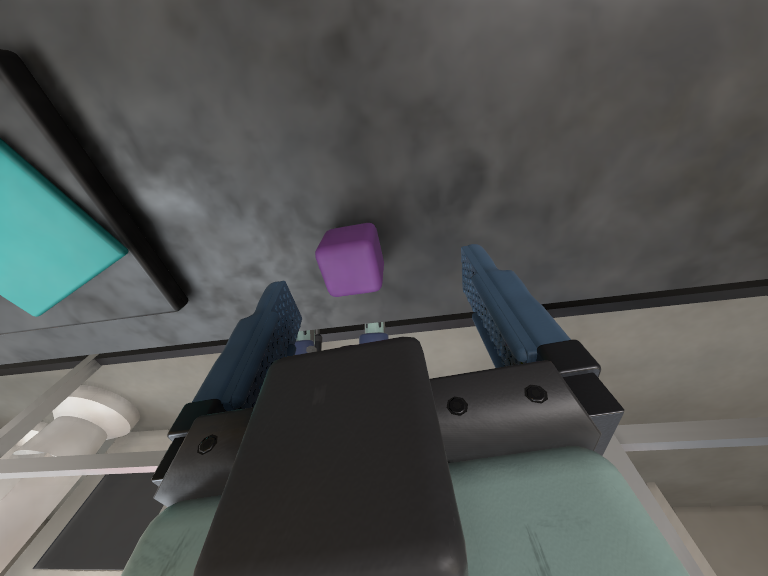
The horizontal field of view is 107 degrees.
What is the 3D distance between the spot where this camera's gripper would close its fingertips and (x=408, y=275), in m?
0.080

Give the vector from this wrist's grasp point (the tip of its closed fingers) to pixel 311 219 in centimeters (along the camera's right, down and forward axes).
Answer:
(-5.0, -4.9, 5.2)

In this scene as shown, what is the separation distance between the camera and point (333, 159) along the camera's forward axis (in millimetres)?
186

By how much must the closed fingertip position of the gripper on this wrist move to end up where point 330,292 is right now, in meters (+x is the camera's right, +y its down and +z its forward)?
(-0.033, 0.005, 0.040)

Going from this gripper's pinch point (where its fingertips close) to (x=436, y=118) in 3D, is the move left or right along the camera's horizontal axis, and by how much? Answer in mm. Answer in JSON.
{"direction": "right", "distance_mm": 36}

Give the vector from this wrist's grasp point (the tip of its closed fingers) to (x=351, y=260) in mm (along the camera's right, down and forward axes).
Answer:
(-17, -16, 24)

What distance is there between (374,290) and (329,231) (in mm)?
54

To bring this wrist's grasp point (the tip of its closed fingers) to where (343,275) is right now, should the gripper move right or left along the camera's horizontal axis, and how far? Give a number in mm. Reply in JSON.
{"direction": "left", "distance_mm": 23}

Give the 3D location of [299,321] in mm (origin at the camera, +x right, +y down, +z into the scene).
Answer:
(-49, 19, 163)

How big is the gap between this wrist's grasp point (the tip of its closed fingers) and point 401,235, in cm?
7.0

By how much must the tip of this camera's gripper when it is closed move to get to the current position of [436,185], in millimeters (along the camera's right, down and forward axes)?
(40, -68, 35)

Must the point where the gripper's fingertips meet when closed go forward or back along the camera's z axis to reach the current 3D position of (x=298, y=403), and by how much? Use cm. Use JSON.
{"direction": "back", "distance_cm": 11.1}

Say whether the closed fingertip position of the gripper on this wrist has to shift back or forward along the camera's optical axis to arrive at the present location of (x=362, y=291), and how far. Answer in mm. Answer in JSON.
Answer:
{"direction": "forward", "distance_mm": 38}

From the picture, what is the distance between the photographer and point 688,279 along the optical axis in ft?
0.739

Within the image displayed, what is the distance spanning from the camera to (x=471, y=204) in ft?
0.653

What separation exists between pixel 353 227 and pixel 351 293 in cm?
4.7

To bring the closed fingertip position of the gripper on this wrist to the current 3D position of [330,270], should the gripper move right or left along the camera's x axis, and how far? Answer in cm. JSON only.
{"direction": "left", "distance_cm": 3.1}

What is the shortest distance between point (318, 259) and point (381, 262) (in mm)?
47

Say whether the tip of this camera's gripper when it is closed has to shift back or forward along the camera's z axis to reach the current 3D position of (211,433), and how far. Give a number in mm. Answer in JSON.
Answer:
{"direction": "back", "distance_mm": 87}

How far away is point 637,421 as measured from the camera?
1.679 m
